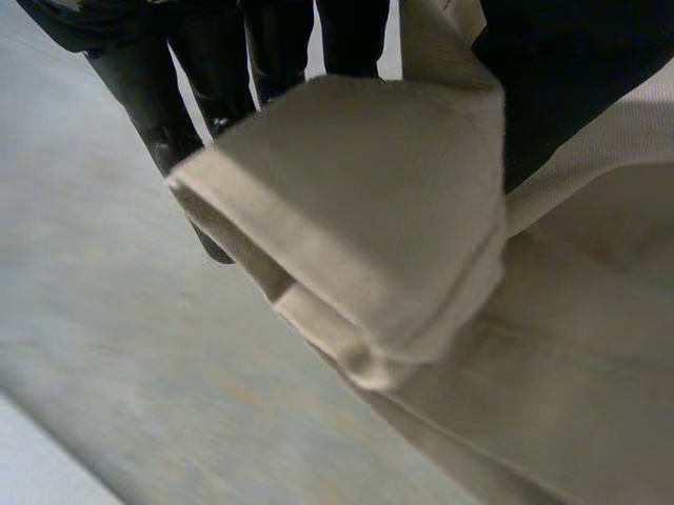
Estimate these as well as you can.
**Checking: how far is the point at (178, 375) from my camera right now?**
It's 23.9 in away.

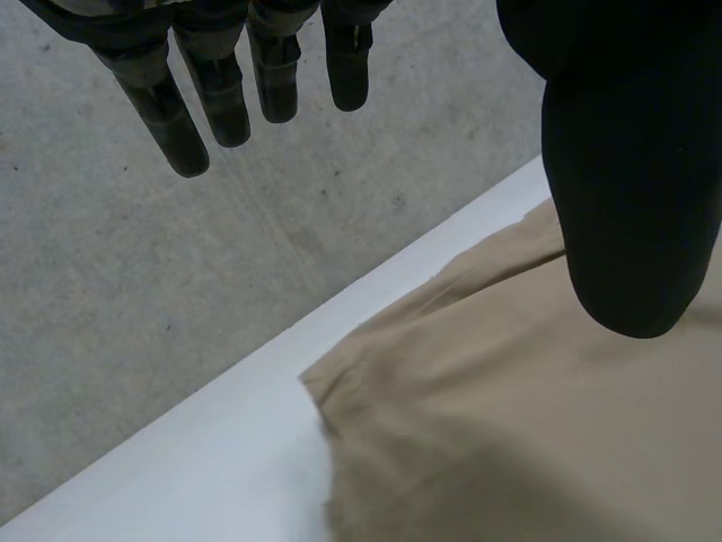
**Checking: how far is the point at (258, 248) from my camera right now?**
It's 26.5 in away.

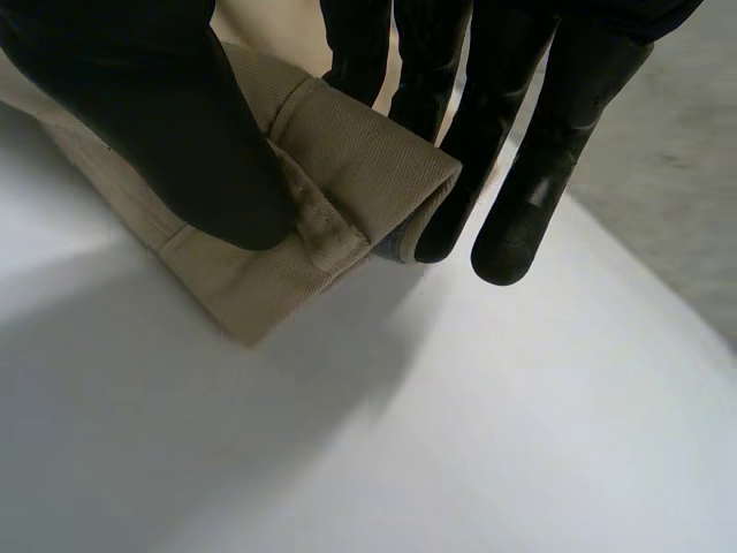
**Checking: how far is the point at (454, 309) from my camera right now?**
It's 10.4 in away.

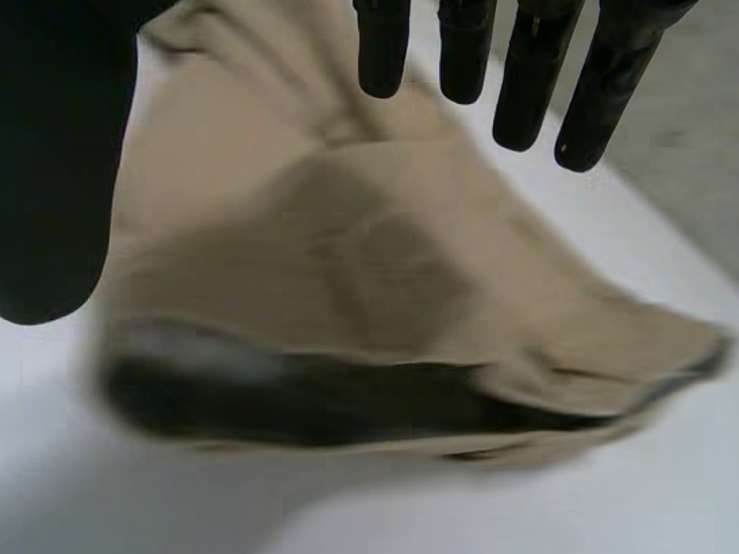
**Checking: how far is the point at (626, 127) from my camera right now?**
It's 26.1 in away.

